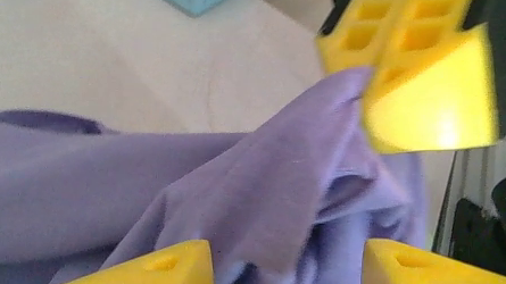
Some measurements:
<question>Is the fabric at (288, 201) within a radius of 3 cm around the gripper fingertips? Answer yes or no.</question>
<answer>Yes.</answer>
